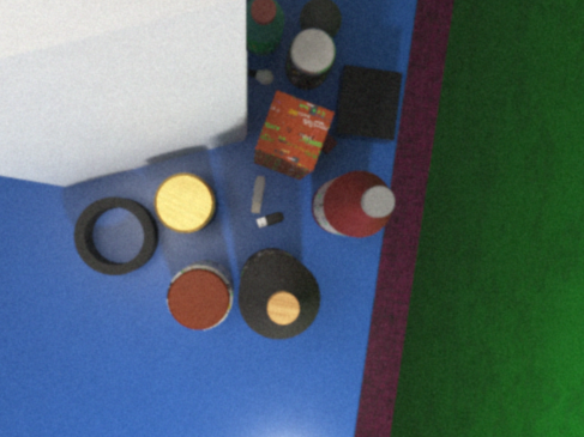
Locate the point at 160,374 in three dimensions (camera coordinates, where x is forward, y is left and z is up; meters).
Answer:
(0.931, 0.184, -0.218)

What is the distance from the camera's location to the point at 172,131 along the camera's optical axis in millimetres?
692

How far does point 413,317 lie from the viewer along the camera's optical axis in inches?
63.50

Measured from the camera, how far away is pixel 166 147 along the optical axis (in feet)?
2.64

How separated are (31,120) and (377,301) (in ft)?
4.19

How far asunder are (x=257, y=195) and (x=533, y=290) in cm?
42.7

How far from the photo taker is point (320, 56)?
84.2 centimetres

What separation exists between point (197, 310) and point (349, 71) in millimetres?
373

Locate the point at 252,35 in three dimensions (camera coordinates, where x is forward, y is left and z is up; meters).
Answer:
(0.854, 0.049, 0.229)

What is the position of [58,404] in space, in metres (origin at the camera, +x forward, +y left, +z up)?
(0.922, 0.324, -0.257)

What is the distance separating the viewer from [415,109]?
5.471 ft

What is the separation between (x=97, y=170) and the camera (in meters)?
0.84

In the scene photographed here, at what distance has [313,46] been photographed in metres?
0.84

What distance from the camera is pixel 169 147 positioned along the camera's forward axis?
813 mm

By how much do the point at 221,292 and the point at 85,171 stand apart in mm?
223

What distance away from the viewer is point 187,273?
79.6 centimetres
